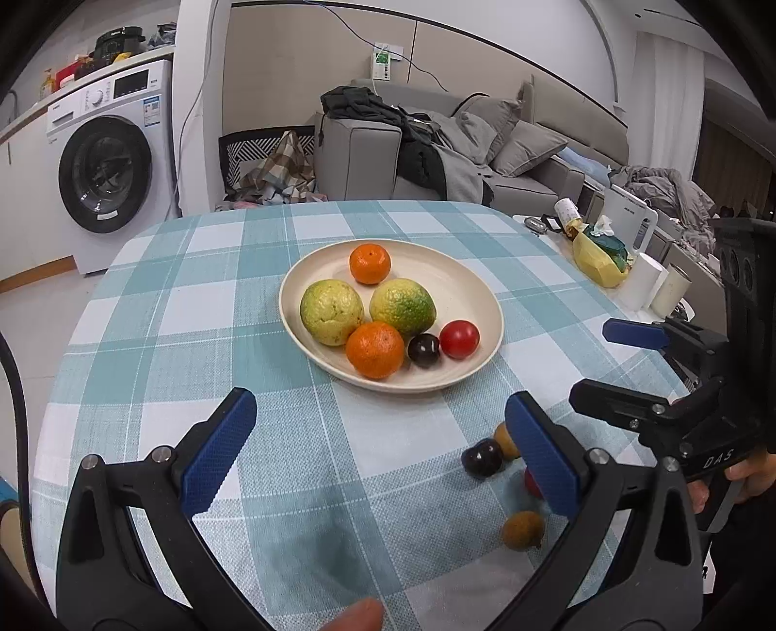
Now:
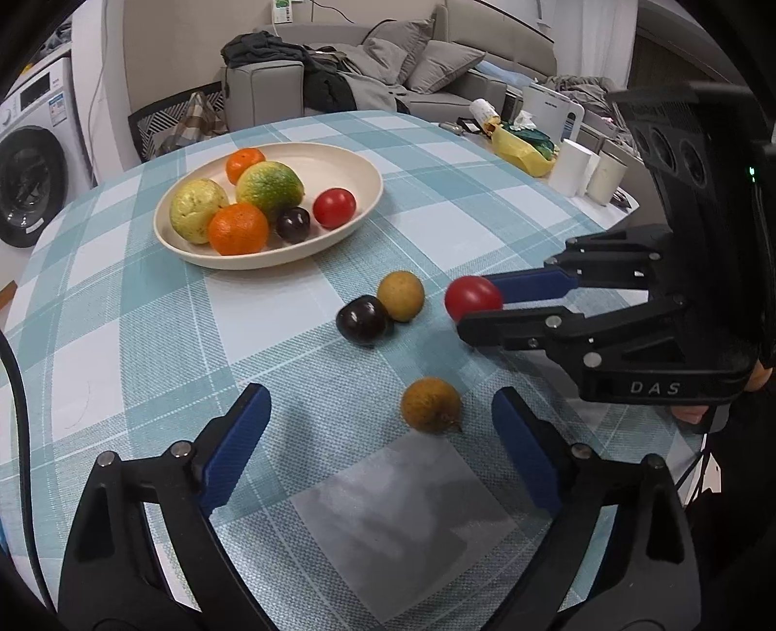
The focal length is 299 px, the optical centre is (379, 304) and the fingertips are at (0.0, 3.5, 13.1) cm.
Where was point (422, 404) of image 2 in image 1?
[523, 533]
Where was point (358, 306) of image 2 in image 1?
[483, 448]
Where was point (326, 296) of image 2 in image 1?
[448, 426]
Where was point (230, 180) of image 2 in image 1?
[353, 275]
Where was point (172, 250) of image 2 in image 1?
[299, 346]
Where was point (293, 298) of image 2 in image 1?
[420, 423]
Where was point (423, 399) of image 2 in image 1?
[525, 530]
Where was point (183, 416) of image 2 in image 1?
[310, 517]
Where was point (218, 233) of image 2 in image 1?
[361, 353]
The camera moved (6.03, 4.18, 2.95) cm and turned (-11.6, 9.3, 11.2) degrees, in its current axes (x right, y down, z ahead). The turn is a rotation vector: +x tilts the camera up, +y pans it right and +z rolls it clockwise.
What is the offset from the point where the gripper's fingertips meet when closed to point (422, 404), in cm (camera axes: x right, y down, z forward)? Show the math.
In image 1: (523, 533)
Lens distortion: too large to triangulate
Depth by eye ≈ 11.9 cm
Right of the camera ≈ 1.8 cm
Down from the camera ≈ 4.2 cm
From the fingertips = (right, down, depth) - fingertips = (1.8, 4.2, 11.9) - (0.0, 3.5, 13.1) = (1.8, 0.7, -1.2) cm
Would closing now pinch that exact spot? yes
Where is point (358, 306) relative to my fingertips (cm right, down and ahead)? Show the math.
In image 1: (483, 448)
Lens distortion: too large to triangulate
Depth by eye ≈ 15.0 cm
Right of the camera = (x - centre x) * depth / focal length = (358 - 379) * 15.0 / 299 = -1.1 cm
Down from the camera = (y - centre y) * depth / focal length = (306 - 304) * 15.0 / 299 = 0.1 cm
From the fingertips = (right, down, depth) - fingertips = (-1.1, 0.1, 15.0) - (0.0, 3.5, 13.1) = (-1.1, -3.4, 1.9) cm
Would closing now pinch that exact spot? no
